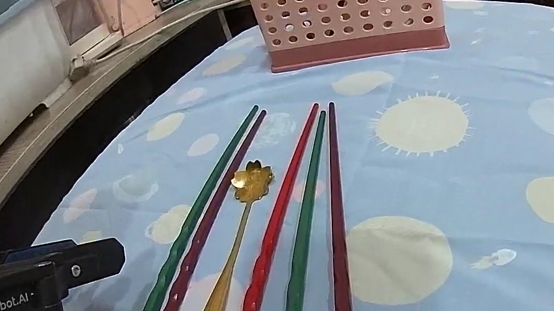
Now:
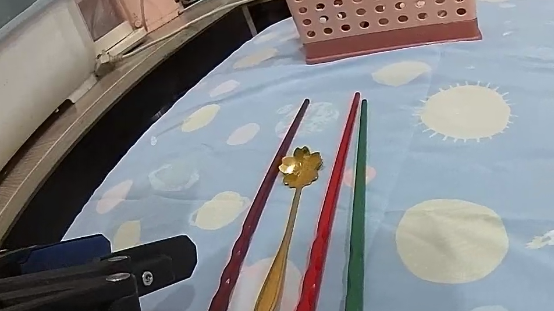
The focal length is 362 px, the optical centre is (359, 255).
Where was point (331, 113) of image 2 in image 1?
[288, 125]
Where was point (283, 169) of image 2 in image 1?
[235, 183]
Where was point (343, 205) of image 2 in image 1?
[289, 221]
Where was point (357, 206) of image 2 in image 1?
[303, 223]
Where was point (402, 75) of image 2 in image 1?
[363, 86]
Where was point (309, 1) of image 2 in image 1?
[274, 9]
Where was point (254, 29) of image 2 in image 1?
[229, 34]
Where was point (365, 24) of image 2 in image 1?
[330, 32]
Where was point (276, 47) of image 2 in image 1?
[246, 54]
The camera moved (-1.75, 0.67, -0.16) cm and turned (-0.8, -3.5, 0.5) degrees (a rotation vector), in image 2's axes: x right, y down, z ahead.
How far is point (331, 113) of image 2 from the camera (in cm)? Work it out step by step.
Match in image 1: (288, 125)
Lens distortion: too large to triangulate
Depth ≈ 26.1 cm
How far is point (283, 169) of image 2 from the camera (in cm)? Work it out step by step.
Match in image 1: (235, 183)
Lens distortion: too large to triangulate
Depth ≈ 22.2 cm
